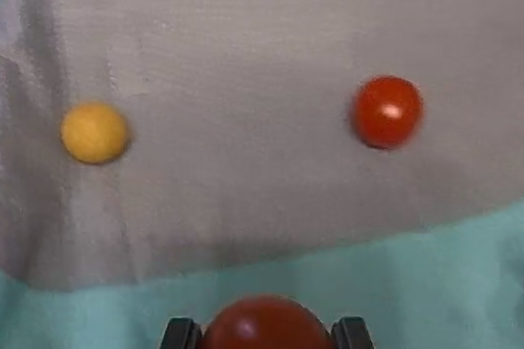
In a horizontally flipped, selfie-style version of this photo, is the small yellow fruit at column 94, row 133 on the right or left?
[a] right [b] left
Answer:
a
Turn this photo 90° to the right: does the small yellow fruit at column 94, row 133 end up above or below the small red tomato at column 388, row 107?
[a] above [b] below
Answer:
a
